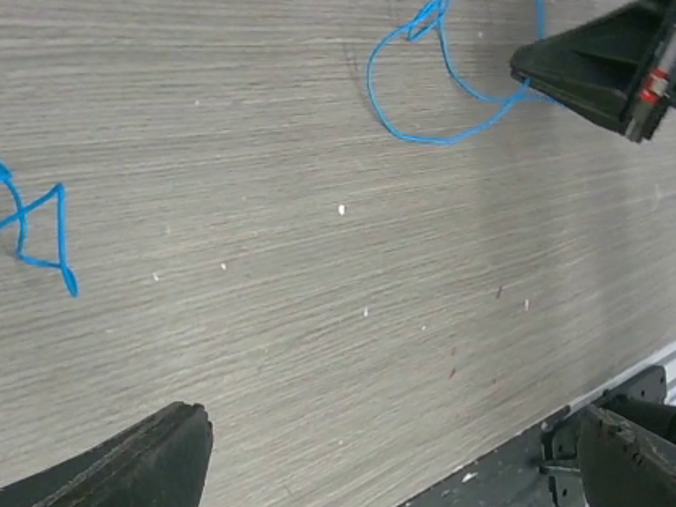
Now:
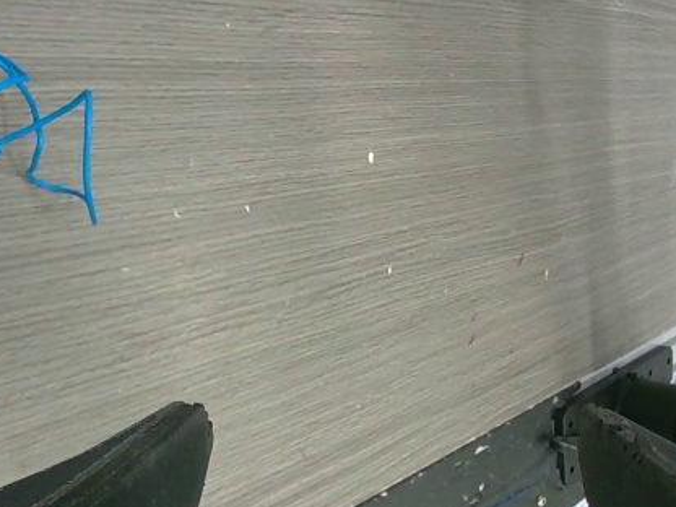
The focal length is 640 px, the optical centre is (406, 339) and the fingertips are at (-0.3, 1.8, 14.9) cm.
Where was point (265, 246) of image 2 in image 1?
[242, 299]
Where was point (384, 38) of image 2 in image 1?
[349, 98]
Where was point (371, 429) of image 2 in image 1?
[355, 464]
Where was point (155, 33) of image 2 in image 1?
[130, 117]
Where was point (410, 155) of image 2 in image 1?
[381, 203]
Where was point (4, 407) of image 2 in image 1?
[3, 461]
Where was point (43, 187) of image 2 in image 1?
[31, 263]
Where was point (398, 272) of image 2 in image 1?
[375, 313]
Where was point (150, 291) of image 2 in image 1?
[134, 349]
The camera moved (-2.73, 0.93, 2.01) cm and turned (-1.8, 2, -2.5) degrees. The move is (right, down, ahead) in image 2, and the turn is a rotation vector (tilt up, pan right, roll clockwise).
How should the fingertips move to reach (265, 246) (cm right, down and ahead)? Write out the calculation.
Same point in image 1: (242, 299)
Lens distortion: small
Corrected for the turn = (242, 299) rotated by (1.8, -2, 2.5) degrees = (220, 271)
Parallax in x = 220 - 265 = -45 px
Pixels from centre = 220 - 406 = -186 px
Depth = (focal length * move right - pixels from centre * move ahead) / parallax = (640 * (-2.73) - (-186) * 2.01) / (-45) = (-1747.2 - (-373.86)) / (-45) = -1373.34 / (-45) = 30.5 cm
Right of the camera = (x - centre x) * depth / focal length = (265 - 406) * 30.5 / 640 = -6.7 cm
Down from the camera = (y - centre y) * depth / focal length = (246 - 339) * 30.5 / 640 = -4.4 cm
From the fingertips = (right, down, depth) - fingertips = (-6.7, -4.4, 30.5) - (-0.3, 1.8, 14.9) = (-6.4, -6.2, 15.6) cm
Would the fingertips close on that exact spot? no
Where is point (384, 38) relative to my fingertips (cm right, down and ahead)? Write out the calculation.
Same point in image 1: (349, 98)
Lens distortion: small
Corrected for the turn = (349, 98) rotated by (1.8, -2, 2.5) degrees = (337, 71)
Parallax in x = 337 - 384 = -47 px
Pixels from centre = 337 - 406 = -69 px
Depth = (focal length * move right - pixels from centre * move ahead) / parallax = (640 * (-2.73) - (-69) * 2.01) / (-47) = (-1747.2 - (-138.69)) / (-47) = -1608.51 / (-47) = 34.2 cm
Right of the camera: about -1.2 cm
Down from the camera: about -16.3 cm
From the fingertips = (right, down, depth) - fingertips = (-1.2, -16.3, 34.2) - (-0.3, 1.8, 14.9) = (-0.9, -18.1, 19.3) cm
Would the fingertips close on that exact spot? no
